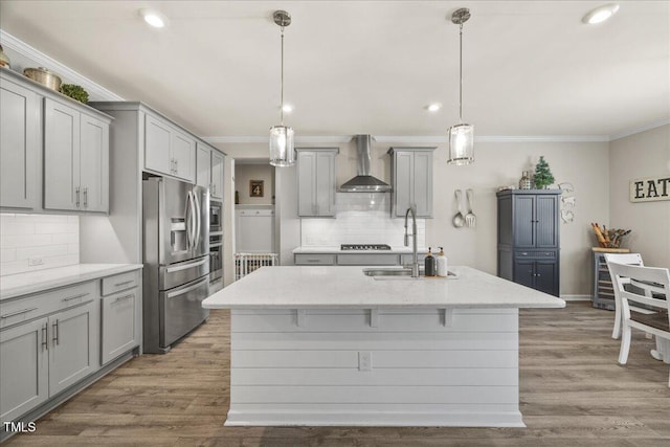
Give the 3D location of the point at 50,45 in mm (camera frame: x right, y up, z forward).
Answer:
(-2198, 1376, 2520)

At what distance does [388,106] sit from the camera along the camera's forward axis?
12.6ft

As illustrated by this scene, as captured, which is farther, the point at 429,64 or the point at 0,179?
the point at 429,64

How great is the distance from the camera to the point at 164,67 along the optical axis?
9.48 ft

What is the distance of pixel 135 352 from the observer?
122 inches

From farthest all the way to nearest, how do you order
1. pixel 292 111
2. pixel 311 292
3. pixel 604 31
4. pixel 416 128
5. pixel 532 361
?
1. pixel 416 128
2. pixel 292 111
3. pixel 532 361
4. pixel 604 31
5. pixel 311 292

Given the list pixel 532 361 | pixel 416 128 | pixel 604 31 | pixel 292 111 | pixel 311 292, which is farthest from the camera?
pixel 416 128

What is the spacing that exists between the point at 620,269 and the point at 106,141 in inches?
184

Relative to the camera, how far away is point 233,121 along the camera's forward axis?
445 cm

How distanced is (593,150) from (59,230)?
23.4 ft

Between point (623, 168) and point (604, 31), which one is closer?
point (604, 31)

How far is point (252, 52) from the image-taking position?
2631 mm

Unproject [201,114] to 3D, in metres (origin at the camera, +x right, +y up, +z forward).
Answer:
(-1.70, 1.39, 4.16)

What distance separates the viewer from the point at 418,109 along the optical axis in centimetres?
395

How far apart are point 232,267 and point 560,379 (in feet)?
14.5

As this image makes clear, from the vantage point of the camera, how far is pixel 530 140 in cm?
523

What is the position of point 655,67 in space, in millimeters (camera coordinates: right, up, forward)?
(2872, 1396, 2916)

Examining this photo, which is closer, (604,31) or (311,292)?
(311,292)

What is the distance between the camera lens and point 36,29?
232 cm

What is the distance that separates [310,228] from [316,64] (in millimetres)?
2801

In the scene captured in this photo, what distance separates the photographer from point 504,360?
2002 millimetres

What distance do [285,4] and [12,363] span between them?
2692 millimetres

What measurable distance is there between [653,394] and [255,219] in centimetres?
575
